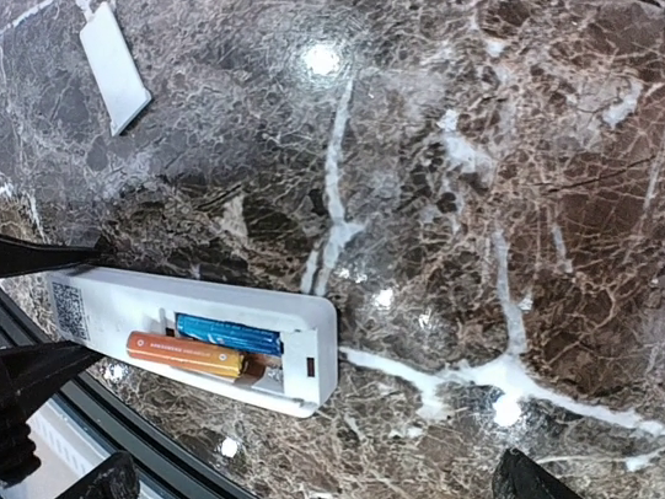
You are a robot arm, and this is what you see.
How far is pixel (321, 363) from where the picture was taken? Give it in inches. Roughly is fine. In camera coordinates, pixel (321, 363) has a depth of 5 inches.
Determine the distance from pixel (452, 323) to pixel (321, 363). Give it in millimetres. Pixel (452, 323) and pixel (321, 363) are 41 millimetres apart.
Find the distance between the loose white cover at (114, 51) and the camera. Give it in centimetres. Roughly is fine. The loose white cover at (114, 51) is at a depth of 15 centimetres.
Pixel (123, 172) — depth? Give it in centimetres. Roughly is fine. The z-distance from the camera to pixel (123, 172) is 16 centimetres.
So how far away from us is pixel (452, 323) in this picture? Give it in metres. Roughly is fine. In camera coordinates, pixel (452, 323) has a depth of 0.12 metres.
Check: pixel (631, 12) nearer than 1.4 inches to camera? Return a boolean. false
